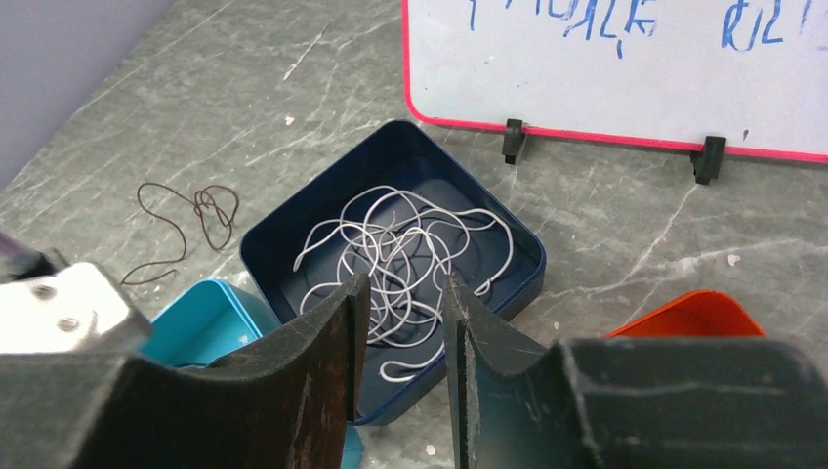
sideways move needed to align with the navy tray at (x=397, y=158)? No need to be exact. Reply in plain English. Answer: About 2 cm to the left.
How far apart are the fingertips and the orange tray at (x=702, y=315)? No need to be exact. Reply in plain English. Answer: 25 cm from the fingertips.
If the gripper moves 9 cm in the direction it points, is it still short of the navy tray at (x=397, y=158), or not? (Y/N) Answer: Y
